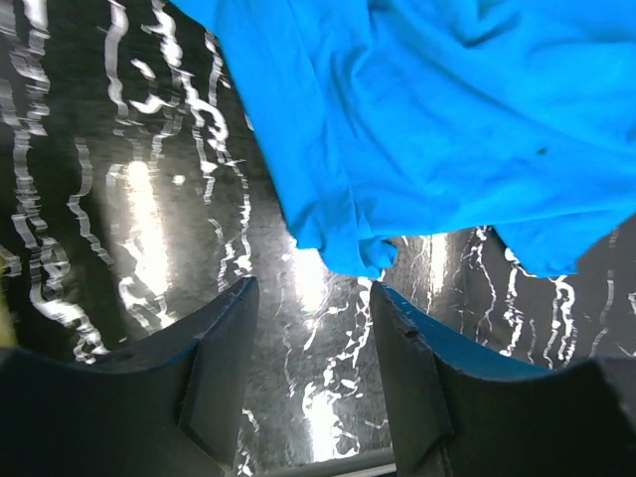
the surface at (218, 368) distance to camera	9.2 centimeters
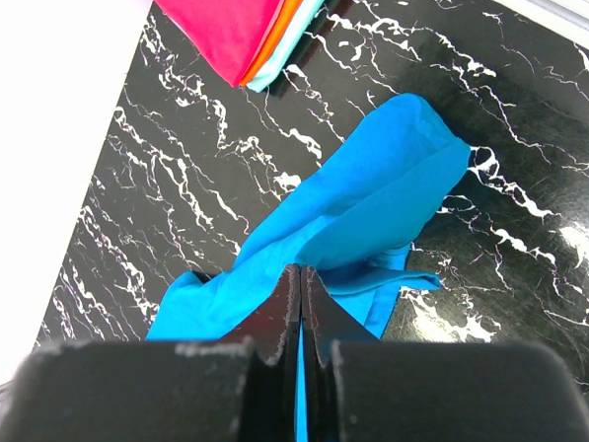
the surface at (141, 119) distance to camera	61.0 centimeters
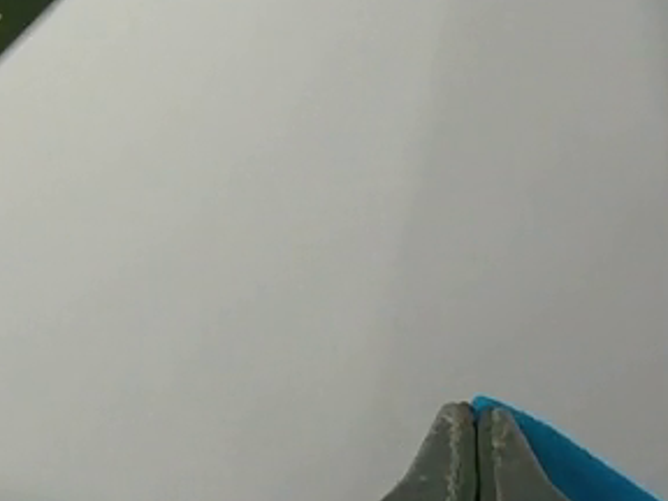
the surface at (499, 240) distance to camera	88.2 centimeters
